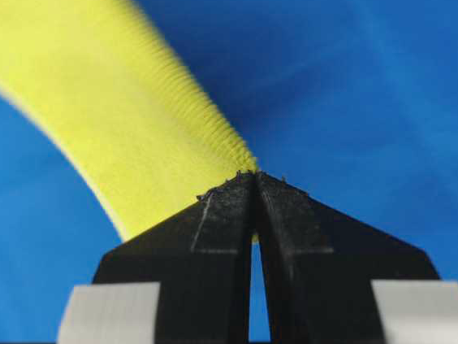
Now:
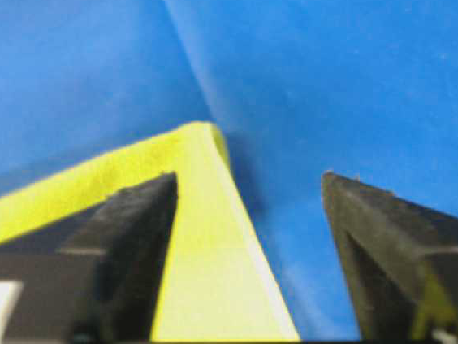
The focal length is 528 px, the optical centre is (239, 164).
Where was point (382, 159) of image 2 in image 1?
out of view
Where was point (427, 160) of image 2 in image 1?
out of view
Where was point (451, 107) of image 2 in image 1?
out of view
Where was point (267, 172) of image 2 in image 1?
out of view
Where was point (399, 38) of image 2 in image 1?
out of view
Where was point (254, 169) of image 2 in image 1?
out of view
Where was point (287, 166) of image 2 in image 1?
out of view
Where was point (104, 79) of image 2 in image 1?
out of view
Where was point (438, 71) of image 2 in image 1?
out of view
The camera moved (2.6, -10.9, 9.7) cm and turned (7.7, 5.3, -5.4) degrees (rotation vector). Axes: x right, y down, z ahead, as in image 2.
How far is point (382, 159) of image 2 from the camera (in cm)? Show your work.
Match in image 1: out of view, so can't triangulate
Estimated depth ~ 28.3 cm
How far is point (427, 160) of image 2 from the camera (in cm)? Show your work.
Match in image 1: out of view, so can't triangulate
Estimated depth ~ 28.5 cm
